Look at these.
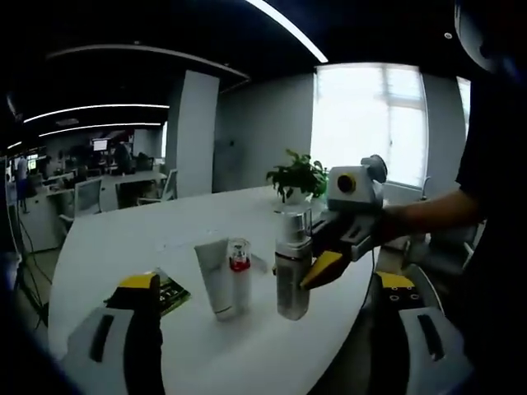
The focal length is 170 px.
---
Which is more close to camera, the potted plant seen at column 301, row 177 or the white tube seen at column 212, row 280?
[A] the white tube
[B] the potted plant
[A]
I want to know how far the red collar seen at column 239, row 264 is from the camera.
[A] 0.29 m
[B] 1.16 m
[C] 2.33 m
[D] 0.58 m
[A]
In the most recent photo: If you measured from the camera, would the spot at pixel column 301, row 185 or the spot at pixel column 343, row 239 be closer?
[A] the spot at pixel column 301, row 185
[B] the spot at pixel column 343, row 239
[B]
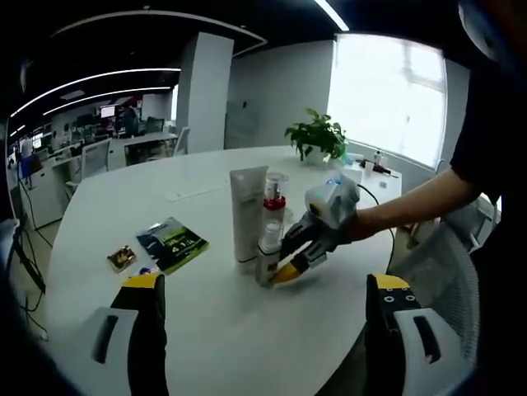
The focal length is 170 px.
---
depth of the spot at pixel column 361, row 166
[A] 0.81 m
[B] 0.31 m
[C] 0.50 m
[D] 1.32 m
[D]
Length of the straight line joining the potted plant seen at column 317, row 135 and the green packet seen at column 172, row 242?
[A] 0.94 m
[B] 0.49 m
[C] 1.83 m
[A]
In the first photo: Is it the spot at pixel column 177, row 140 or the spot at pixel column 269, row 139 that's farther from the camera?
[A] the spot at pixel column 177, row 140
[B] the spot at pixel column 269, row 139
[B]
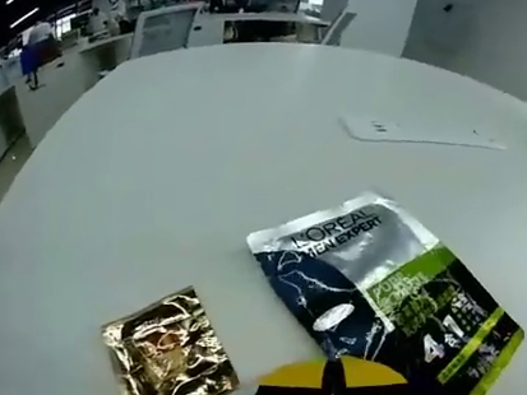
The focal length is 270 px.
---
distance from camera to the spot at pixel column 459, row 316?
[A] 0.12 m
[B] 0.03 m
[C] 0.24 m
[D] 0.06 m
[A]
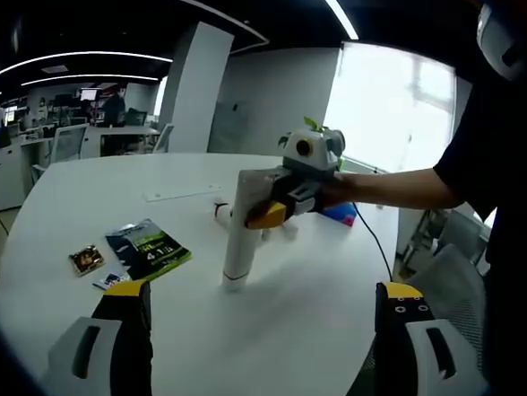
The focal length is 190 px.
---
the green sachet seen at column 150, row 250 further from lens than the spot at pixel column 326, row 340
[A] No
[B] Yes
[B]
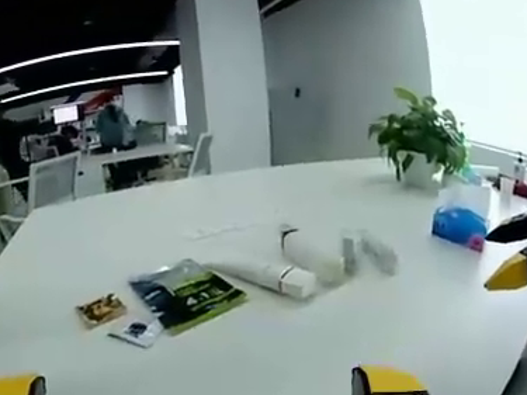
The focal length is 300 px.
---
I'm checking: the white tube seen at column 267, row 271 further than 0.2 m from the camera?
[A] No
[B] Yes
[B]
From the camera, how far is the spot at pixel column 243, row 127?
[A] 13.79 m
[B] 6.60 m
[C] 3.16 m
[C]
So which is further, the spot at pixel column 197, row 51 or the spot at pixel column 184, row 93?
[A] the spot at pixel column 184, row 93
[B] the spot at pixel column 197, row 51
[A]
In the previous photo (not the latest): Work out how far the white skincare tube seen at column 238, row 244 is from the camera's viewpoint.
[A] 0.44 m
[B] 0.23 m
[B]
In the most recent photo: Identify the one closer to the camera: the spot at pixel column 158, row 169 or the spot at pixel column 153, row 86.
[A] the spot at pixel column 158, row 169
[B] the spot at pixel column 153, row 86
[A]
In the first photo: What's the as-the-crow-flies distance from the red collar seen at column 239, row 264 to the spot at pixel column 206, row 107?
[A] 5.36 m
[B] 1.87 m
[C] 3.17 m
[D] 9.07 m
[C]
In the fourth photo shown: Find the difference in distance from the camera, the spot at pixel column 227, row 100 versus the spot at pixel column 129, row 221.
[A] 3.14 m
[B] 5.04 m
[A]
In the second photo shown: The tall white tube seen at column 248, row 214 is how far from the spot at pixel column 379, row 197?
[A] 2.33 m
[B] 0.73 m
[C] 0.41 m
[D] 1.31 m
[B]
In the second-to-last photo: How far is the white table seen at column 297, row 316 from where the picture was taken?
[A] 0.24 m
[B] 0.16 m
[A]
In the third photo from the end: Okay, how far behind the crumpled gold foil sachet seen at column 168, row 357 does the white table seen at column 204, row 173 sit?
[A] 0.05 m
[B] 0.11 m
[B]
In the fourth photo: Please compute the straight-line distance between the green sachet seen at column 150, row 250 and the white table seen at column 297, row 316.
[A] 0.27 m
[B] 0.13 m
[A]
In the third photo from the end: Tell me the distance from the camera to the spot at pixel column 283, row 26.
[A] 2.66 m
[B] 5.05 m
[A]
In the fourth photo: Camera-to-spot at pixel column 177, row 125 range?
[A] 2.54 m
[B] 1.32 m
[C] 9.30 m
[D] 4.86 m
[A]
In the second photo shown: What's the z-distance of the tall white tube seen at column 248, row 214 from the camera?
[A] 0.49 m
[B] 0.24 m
[B]
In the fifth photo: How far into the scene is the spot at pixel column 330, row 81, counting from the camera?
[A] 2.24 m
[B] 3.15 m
[B]
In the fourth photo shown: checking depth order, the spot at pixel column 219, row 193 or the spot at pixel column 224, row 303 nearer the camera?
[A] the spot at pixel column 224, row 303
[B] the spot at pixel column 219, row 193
[A]
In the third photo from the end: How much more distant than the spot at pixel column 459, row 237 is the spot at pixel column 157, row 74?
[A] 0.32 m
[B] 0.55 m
[A]
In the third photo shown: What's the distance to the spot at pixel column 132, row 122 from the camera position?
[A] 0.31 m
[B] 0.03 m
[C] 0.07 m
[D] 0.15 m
[A]
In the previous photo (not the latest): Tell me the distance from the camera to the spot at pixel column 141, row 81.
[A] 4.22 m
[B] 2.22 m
[A]
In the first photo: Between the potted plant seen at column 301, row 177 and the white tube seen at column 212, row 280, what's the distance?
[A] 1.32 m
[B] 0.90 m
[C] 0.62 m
[B]
